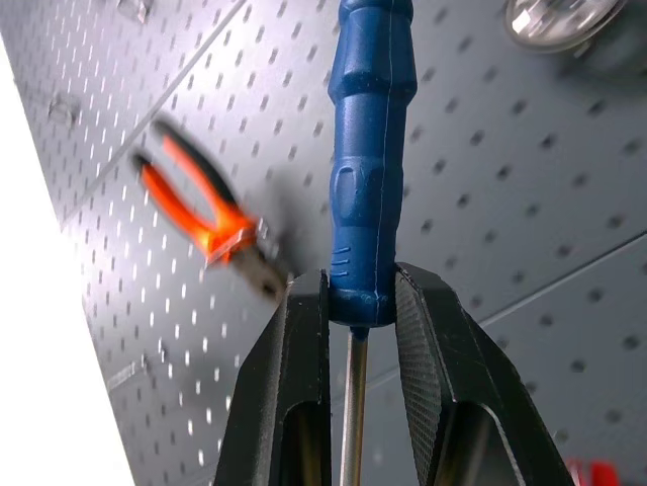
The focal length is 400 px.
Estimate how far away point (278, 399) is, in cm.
6.0
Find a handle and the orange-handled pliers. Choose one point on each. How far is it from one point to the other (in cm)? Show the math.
Handle: pixel (371, 90), depth ≈ 10.0 cm
Orange-handled pliers: pixel (227, 238), depth ≈ 27.5 cm
Gap in the image plane ≈ 8.4 cm
Depth gap = 27.5 - 10.0 = 17.5 cm
Total distance = √(gap in the image plane² + depth gap²) = √(8.4² + 17.5²) = 19.4 cm
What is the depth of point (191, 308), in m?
0.33
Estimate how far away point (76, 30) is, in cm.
46.3
